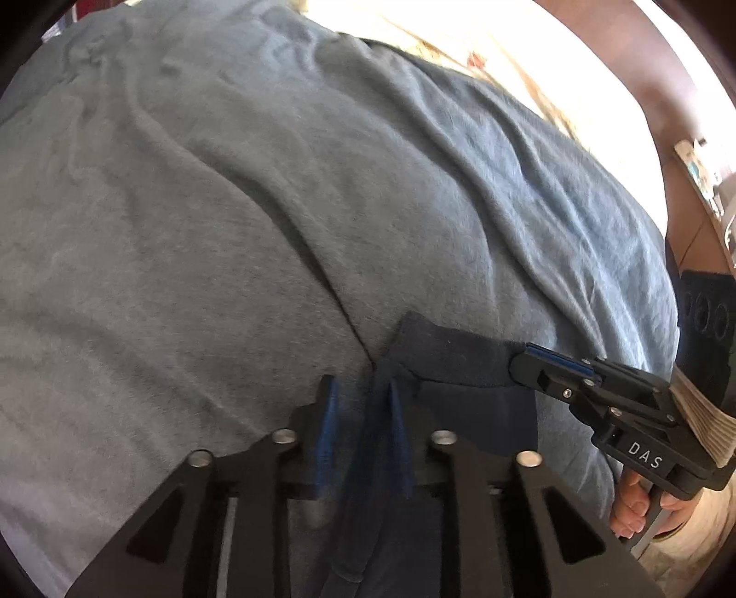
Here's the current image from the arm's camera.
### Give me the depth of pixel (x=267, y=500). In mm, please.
54

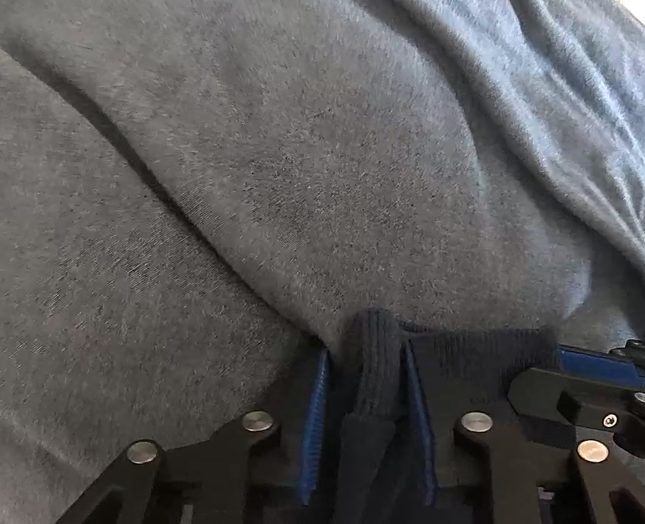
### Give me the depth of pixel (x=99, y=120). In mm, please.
99

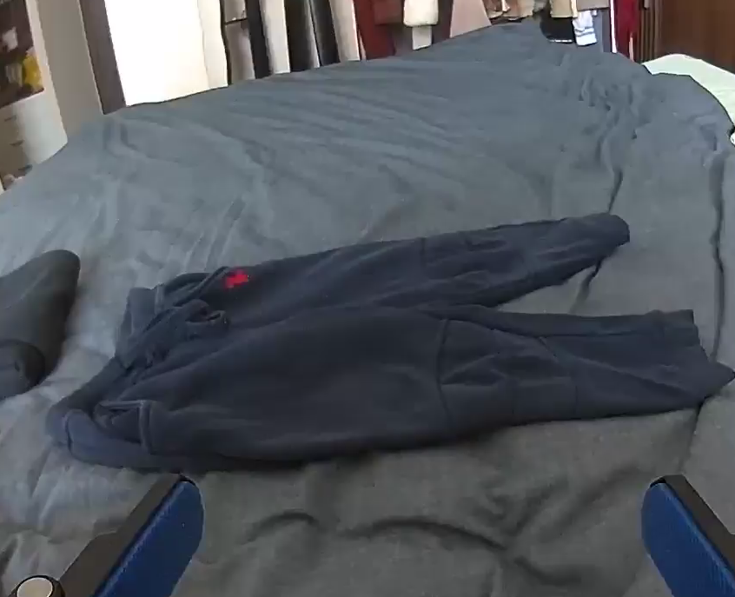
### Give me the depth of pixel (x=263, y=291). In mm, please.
517

